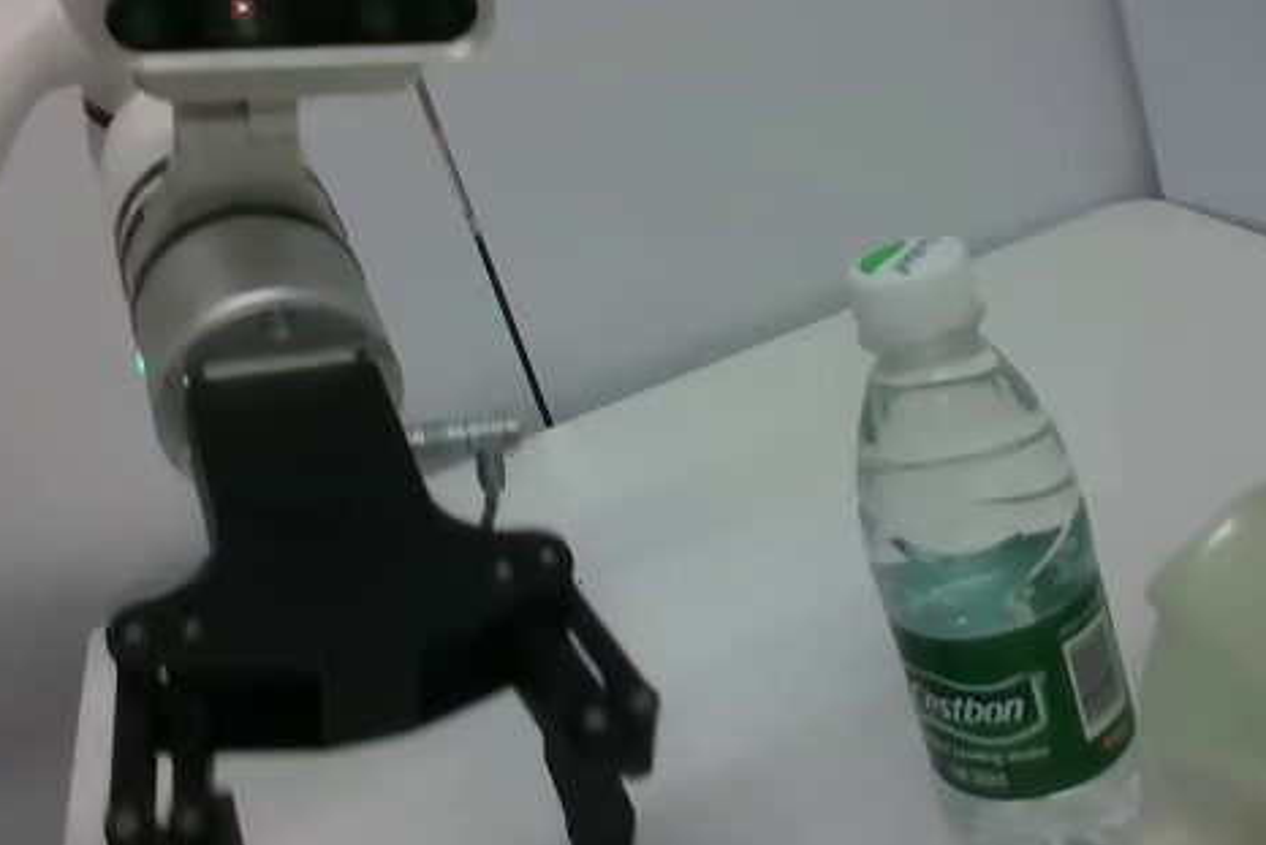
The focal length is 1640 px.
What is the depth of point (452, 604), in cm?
35.0
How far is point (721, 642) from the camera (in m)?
0.614
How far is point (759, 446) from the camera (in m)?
0.759
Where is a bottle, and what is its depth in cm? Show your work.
Pixel: (998, 585)
Opposite edges: (877, 586), (1091, 525)
Size in the image = √((1091 - 877)² + (586 - 525)²) = 223 px
Physical size ≈ 5.8 cm
Distance = focal length · physical size / size in the image = 1640 · 5.8 / 223 = 42.7 cm
